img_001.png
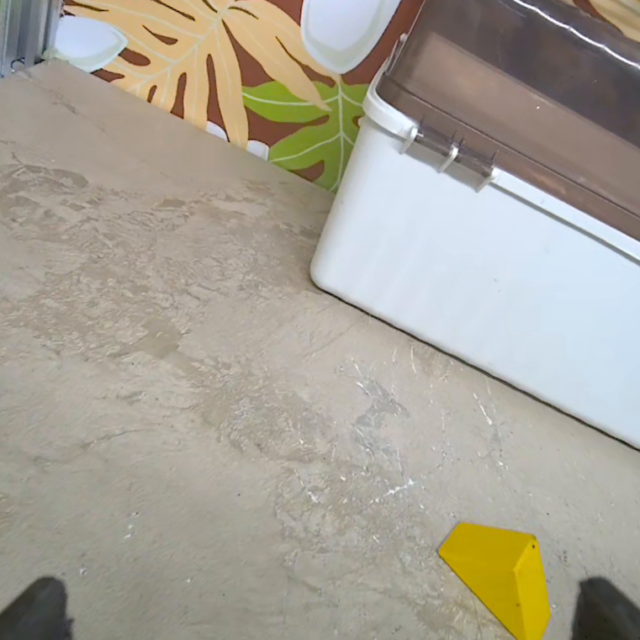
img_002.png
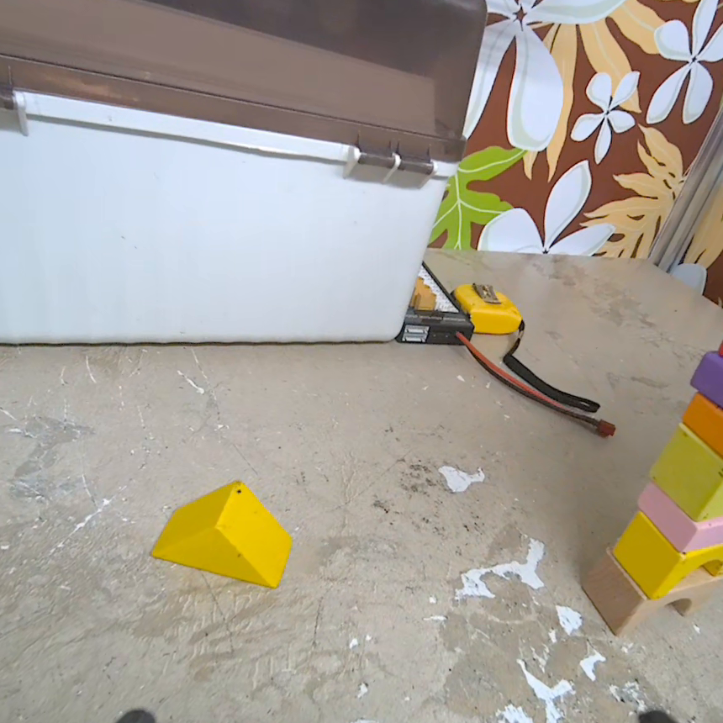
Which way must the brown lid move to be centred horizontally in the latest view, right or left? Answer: right
